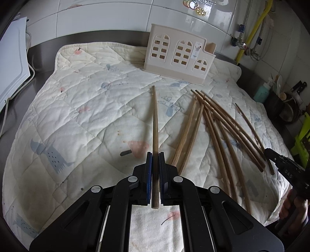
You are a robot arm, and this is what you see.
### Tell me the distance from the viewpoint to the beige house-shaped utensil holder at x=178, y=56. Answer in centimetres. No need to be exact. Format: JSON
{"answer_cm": 28}

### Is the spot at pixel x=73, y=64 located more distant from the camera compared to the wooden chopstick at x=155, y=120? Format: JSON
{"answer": true}

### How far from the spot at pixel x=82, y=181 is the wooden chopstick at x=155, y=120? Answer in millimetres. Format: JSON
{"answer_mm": 125}

